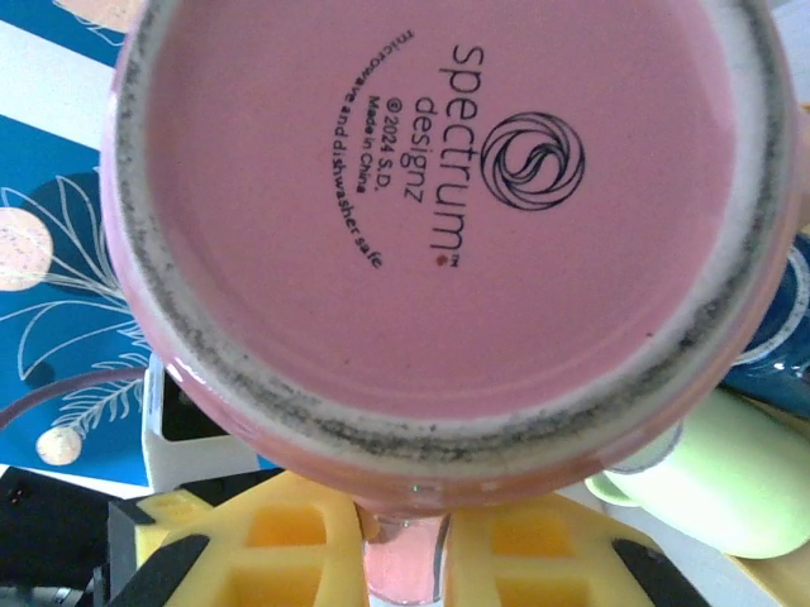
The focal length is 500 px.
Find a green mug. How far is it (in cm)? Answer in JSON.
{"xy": [724, 477], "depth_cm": 23.0}
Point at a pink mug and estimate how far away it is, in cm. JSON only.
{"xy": [446, 247], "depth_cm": 5.9}
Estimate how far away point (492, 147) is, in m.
0.061
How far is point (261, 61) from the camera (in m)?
0.064
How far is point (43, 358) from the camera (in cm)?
60.2
